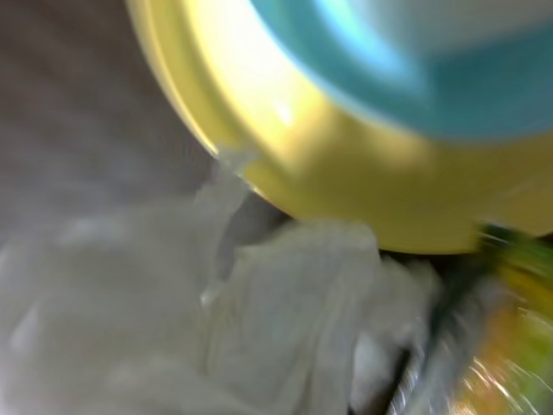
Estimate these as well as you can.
(1) depth from camera for pixel (x=531, y=151)
Solution: 13.7 centimeters
(2) Can you tell how far pixel (x=77, y=316) is from the camera?
Solution: 14.1 centimeters
(3) how far away is pixel (x=519, y=288) from the camera in this shot
Solution: 12.0 centimeters
(4) Camera-to-pixel (x=17, y=338) range?
Solution: 14.2 centimeters
